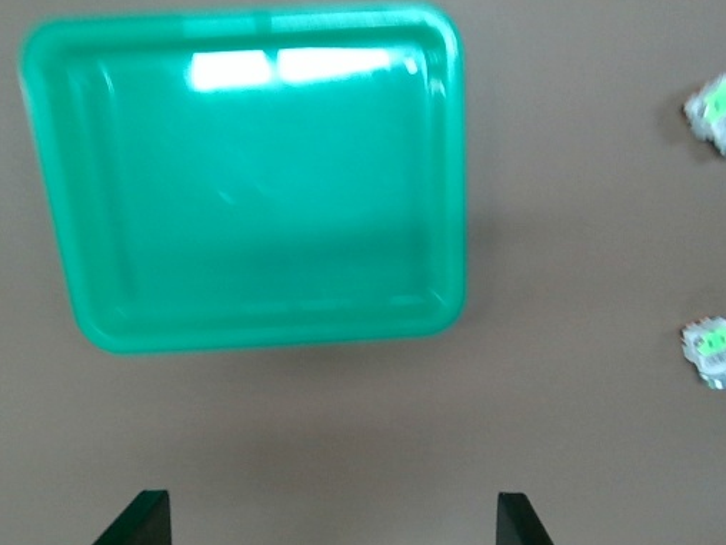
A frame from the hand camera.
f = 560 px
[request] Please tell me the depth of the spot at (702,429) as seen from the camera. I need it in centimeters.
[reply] 55.2
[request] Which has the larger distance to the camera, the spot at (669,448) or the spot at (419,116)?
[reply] spot at (669,448)
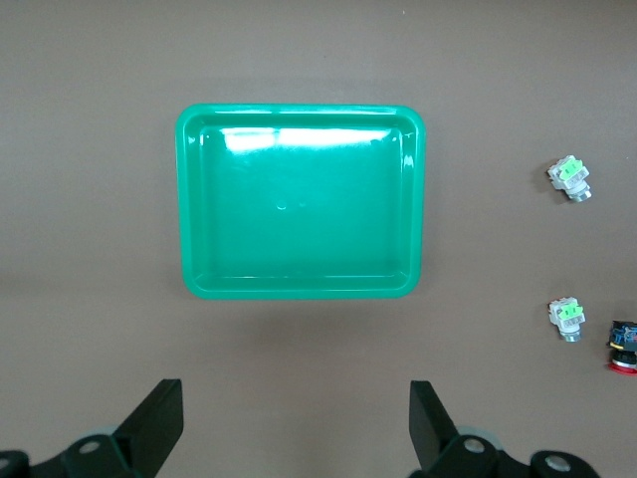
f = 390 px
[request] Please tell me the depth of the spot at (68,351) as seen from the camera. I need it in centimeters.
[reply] 58.3
